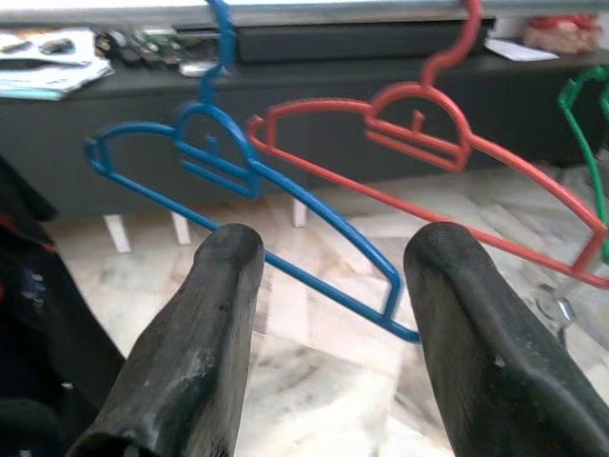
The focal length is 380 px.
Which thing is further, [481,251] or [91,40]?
[91,40]

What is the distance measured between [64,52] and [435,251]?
1.100 metres

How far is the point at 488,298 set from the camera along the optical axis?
0.224ft

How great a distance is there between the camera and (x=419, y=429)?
0.807 meters

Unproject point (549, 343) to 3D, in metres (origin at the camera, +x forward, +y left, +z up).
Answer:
(0.066, -0.043, -0.020)

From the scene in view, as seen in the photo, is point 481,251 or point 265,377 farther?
point 265,377

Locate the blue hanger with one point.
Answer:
(219,152)

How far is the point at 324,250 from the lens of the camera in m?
1.244

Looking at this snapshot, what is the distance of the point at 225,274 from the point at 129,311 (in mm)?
1080

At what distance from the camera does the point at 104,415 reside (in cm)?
6.2

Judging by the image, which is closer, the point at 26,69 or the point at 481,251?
the point at 481,251

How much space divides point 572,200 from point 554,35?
142.3cm

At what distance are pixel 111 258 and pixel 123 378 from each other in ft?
4.193

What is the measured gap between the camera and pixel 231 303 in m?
0.069

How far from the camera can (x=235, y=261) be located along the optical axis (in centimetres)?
8.1

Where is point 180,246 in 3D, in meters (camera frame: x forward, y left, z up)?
(1.247, 0.414, -0.055)

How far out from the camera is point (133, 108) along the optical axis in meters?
0.882

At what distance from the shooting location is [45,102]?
827 millimetres

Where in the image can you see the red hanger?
(419, 125)
